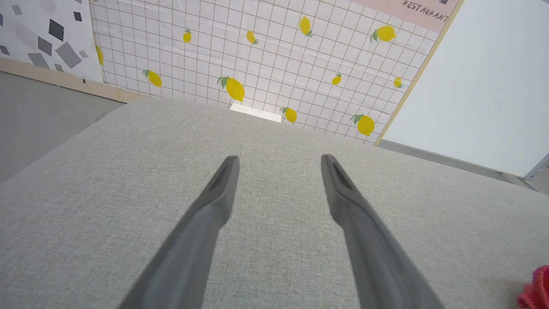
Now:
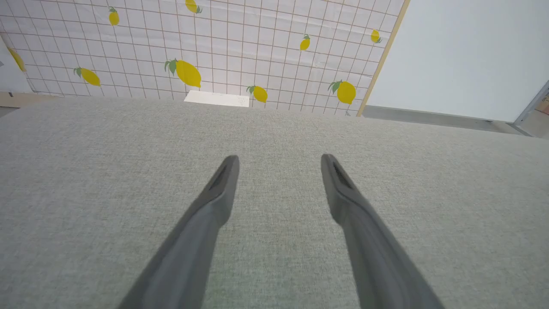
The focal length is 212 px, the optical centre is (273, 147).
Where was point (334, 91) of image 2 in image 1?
[355, 122]
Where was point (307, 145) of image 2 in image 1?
[337, 158]
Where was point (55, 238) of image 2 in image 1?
[200, 181]
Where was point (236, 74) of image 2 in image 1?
[274, 95]
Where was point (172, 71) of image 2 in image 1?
[223, 85]
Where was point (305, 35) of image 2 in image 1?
[338, 73]
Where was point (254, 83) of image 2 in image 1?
[287, 105]
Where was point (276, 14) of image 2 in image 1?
[317, 54]
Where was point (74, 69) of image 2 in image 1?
[143, 71]
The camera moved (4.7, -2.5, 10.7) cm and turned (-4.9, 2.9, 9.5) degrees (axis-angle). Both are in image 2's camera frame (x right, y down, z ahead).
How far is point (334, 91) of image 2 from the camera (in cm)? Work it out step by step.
Same point in image 1: (355, 122)
Lens distortion: small
With the camera's turn undone = (355, 122) rotated by (4.9, -2.9, -9.5) degrees = (337, 92)
Shift in x = 337 - 334 = 3 px, too small to triangulate
Estimated depth: about 75.6 cm
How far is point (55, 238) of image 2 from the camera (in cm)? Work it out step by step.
Same point in image 1: (200, 181)
Lens distortion: too large to triangulate
Estimated depth: about 12.0 cm
